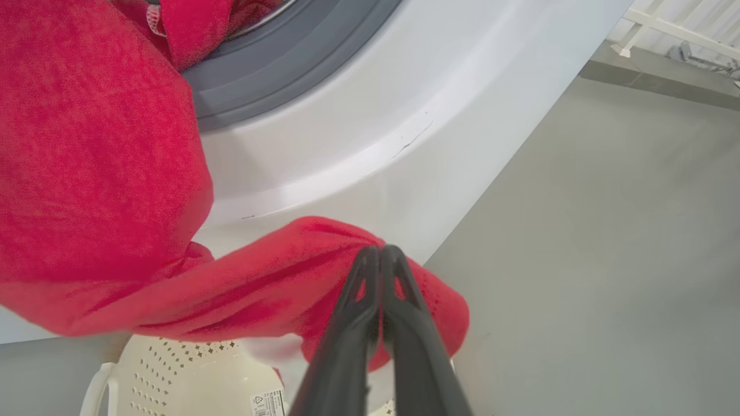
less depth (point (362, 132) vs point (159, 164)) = point (159, 164)
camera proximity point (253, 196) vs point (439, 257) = point (253, 196)
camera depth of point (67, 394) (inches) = 13.7
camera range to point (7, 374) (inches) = 13.5
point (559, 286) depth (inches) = 24.0
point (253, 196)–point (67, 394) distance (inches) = 12.3
